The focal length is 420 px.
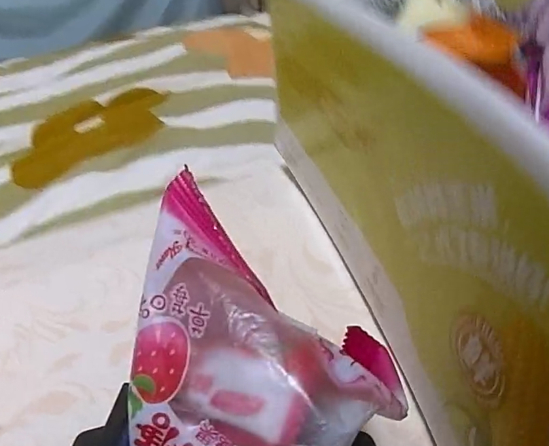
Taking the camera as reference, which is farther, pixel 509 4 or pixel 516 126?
pixel 509 4

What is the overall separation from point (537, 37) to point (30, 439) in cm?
26.9

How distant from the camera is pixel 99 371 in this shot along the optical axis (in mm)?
165

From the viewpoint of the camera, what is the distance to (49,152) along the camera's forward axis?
58.8 cm

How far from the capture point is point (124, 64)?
78.0cm

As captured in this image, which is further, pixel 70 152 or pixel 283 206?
pixel 70 152

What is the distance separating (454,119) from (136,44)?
0.91 m

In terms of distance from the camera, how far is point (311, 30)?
15.7 cm

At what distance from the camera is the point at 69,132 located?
0.62m

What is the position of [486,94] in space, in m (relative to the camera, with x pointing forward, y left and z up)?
(0.080, -0.047, 0.030)

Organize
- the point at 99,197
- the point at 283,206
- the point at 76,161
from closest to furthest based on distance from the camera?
the point at 283,206 < the point at 99,197 < the point at 76,161

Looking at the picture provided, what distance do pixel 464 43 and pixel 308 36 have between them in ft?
0.21

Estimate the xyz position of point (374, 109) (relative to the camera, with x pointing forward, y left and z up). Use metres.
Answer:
(0.132, -0.033, 0.038)

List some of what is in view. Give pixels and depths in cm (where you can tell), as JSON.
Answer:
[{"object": "yellow-green box", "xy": [458, 248]}, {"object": "pink strawberry snack packet", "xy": [220, 370], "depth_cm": 8.6}]

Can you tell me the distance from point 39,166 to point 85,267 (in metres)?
0.45

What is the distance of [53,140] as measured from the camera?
0.61 m

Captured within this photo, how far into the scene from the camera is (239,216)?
24.3 centimetres

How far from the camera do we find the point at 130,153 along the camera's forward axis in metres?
0.57
